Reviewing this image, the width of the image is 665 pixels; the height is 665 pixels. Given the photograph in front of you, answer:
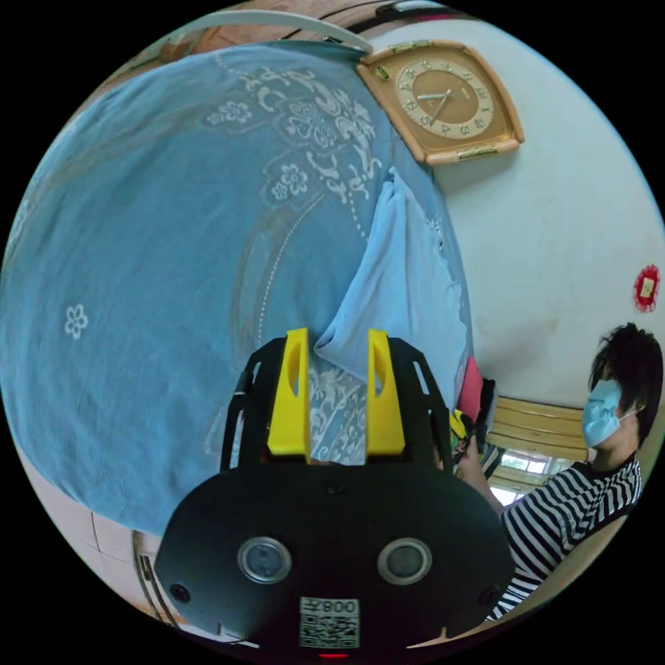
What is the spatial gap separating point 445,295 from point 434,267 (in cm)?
14.3

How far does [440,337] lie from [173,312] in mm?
720

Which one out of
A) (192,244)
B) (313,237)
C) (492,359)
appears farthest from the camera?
(492,359)

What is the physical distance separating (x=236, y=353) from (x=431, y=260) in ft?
2.03

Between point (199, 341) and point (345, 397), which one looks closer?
point (199, 341)

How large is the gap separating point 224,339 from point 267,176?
212 millimetres

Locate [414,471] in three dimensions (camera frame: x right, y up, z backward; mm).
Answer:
(24, -42, -50)

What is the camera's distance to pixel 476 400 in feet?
4.13

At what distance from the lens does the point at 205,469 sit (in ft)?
0.56

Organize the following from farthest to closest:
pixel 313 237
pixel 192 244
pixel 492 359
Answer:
pixel 492 359 > pixel 313 237 > pixel 192 244

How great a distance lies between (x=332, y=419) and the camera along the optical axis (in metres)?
0.32

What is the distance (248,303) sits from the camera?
202 millimetres

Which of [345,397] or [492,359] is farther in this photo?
[492,359]

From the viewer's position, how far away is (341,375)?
0.32 metres

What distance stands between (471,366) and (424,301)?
3.742 ft

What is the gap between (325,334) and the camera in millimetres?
281

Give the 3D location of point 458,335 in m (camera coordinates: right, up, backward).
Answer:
(0.620, 0.013, -0.874)

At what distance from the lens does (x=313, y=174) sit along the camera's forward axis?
23.6 cm

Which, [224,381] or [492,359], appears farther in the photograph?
[492,359]

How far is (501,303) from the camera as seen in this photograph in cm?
100.4

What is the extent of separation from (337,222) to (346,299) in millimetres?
128

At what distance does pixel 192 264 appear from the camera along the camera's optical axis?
152 mm

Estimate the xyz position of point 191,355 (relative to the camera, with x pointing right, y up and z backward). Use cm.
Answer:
(-14.7, -1.7, -16.3)
